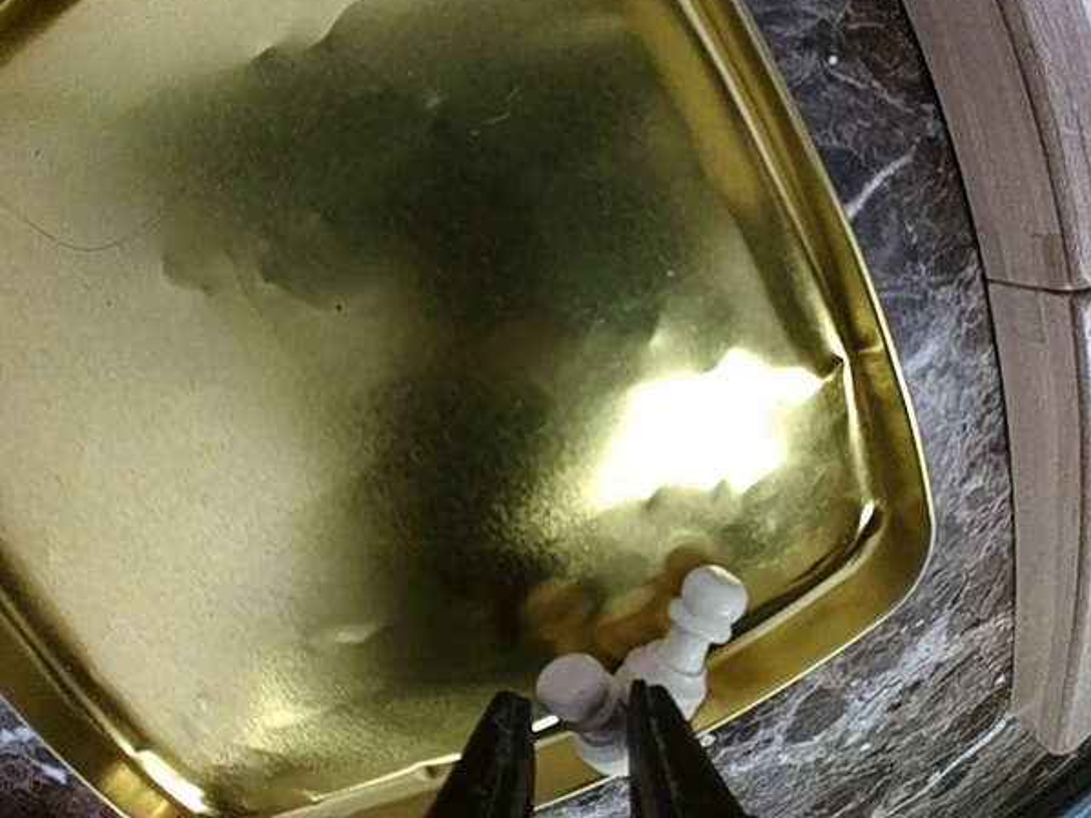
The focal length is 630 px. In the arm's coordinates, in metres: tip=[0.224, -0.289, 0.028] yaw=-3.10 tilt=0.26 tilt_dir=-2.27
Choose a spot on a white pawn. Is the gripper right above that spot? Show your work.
White pawn: at (576, 689)
Going straight down, the gripper lands at: (569, 667)
Gap right in the image ~ -0.001 m
Gap up in the image ~ 0.009 m (measured parallel to the ground, though from here the point appears below the landing spot)
Image right, in the arm's axes = (cos(yaw), sin(yaw)) = (cos(-3.10), sin(-3.10)) = (-0.999, -0.042)
Image up, in the arm's axes = (-sin(yaw), cos(yaw)) = (0.042, -0.999)
Move = gap right * image right + gap up * image up = -0.001 * (-0.999, -0.042) + 0.009 * (0.042, -0.999) = (0.001, -0.009) m
Goal = tip + move = (0.224, -0.289) + (0.001, -0.009) = (0.225, -0.298) m
Distance to move = sqrt(0.001**2 + (-0.009)**2) = 0.009 m
Lined up (within 0.02 m)? 0.009 < 0.02, so yes
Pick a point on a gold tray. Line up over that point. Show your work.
Gold tray: at (439, 308)
Going straight down, the gripper lands at: (569, 667)
Gap right in the image ~ -0.016 m
Gap up in the image ~ 0.065 m
Image right, in the arm's axes = (cos(yaw), sin(yaw)) = (cos(-3.10), sin(-3.10)) = (-0.999, -0.042)
Image up, in the arm's axes = (-sin(yaw), cos(yaw)) = (0.042, -0.999)
Move = gap right * image right + gap up * image up = -0.016 * (-0.999, -0.042) + 0.065 * (0.042, -0.999) = (0.019, -0.064) m
Goal = tip + move = (0.224, -0.289) + (0.019, -0.064) = (0.243, -0.353) m
Distance to move = sqrt(0.019**2 + (-0.064)**2) = 0.067 m
Lined up before the move (within 0.02 m)? 0.067 >= 0.02, so no
